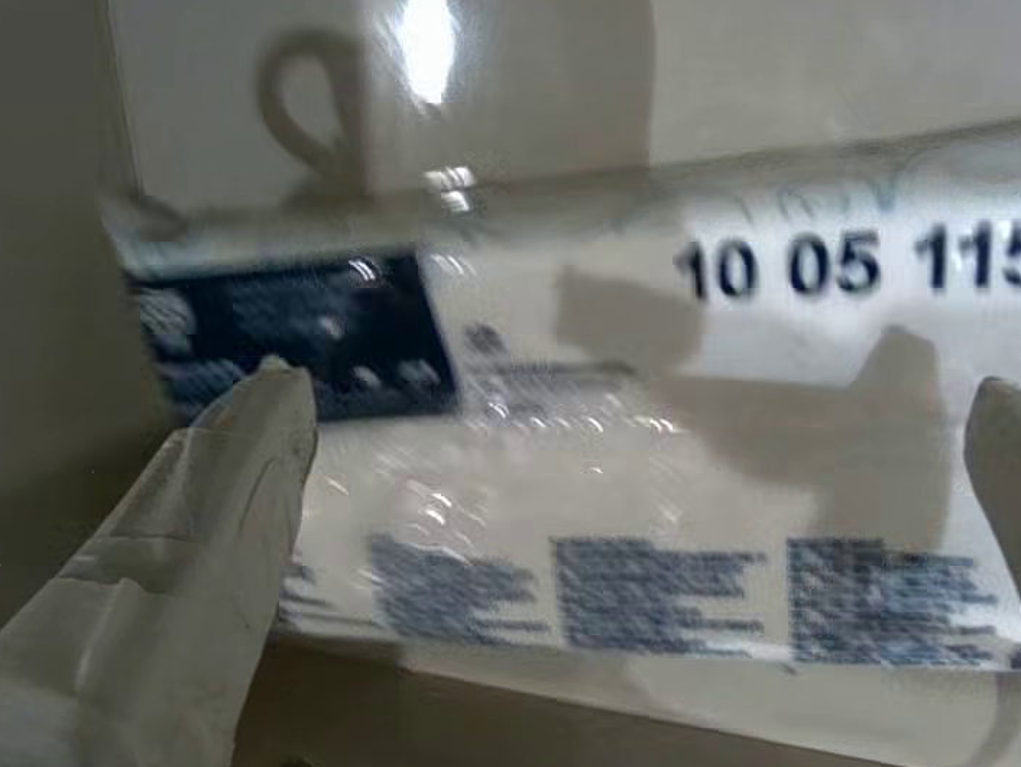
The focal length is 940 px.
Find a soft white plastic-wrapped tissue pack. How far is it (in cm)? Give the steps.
Position in the image: (650, 368)
Edges: (638, 177), (678, 653)
Size in the image = sqrt((678 - 638)^2 + (653 - 177)^2) = 478 px
Physical size: about 9.9 cm
Depth = focal length * physical size / size in the image = 940 * 9.9 / 478 = 19.5 cm
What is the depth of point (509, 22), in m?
0.201
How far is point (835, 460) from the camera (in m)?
0.178
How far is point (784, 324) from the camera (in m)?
0.172
